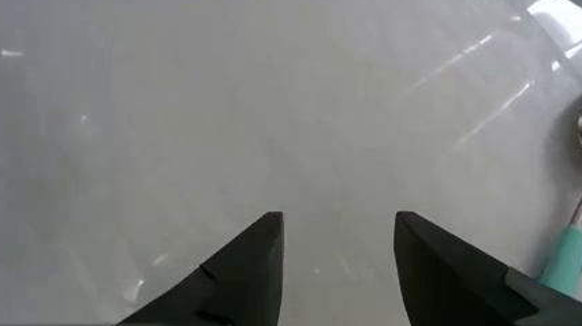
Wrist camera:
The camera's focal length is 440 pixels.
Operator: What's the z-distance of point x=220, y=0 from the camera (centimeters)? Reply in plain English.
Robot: Somewhere near 21.9 centimetres.
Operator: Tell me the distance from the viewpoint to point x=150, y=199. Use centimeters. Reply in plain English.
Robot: Somewhere near 19.4 centimetres.
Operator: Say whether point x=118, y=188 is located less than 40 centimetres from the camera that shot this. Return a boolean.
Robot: true
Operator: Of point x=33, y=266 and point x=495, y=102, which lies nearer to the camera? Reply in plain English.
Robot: That would be point x=33, y=266.
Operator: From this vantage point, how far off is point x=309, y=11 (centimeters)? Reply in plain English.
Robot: Around 22.2 centimetres.
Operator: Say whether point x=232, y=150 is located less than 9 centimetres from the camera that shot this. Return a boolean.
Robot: false
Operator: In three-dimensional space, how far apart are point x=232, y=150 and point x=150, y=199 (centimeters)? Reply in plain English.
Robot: It's about 4.1 centimetres.
